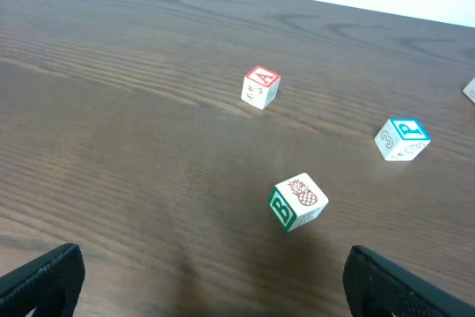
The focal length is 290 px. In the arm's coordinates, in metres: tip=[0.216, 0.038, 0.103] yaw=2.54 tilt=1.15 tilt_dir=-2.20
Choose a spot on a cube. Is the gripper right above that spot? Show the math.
Cube: pixel (298, 202)
Where the gripper would land: below the image
Offset right in the image ≈ 0.070 m
Offset up in the image ≈ 0.076 m
Image right, in the arm's axes = (cos(yaw), sin(yaw)) = (cos(2.54), sin(2.54)) = (-0.824, 0.566)
Image up, in the arm's axes = (-sin(yaw), cos(yaw)) = (-0.566, -0.824)
Move = offset right * image right + offset up * image up = 0.070 * (-0.824, 0.566) + 0.076 * (-0.566, -0.824) = (-0.101, -0.023) m
New position = tip + move = (0.216, 0.038) + (-0.101, -0.023) = (0.115, 0.015) m
Distance to move = sqrt((-0.101)^2 + (-0.023)^2) = 0.104 m
Lined up (within 0.02 m)? 0.104 >= 0.02, so no
